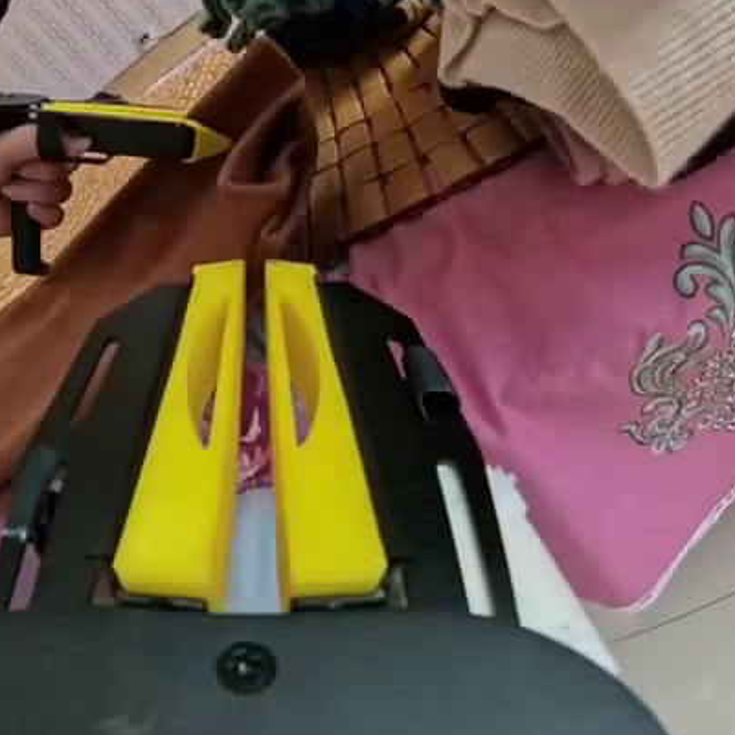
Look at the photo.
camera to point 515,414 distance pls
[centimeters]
Roughly 23.9 cm from the viewpoint.
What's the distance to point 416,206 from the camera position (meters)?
Its depth is about 0.258 m.
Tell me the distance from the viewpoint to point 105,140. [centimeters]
Its depth is about 25.7 cm.
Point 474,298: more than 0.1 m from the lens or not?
yep
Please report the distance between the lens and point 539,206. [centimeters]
I'd say 22.0 cm.
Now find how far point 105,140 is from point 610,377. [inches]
Best guess: 11.9 in.
